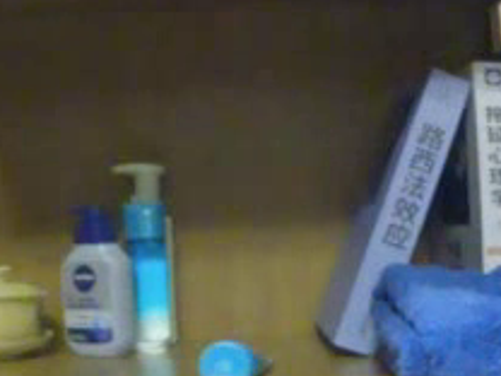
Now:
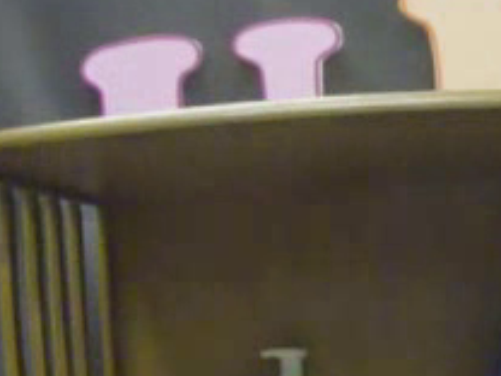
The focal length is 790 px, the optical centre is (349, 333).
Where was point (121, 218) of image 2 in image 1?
out of view
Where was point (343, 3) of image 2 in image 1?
out of view
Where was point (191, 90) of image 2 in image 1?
out of view
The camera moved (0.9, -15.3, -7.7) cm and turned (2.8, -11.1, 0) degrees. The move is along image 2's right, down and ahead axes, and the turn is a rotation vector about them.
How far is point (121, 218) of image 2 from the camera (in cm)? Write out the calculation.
In image 1: out of view, so can't triangulate
Estimated depth: about 82.0 cm
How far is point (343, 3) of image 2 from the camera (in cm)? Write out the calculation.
In image 1: out of view, so can't triangulate
Estimated depth: about 87.0 cm
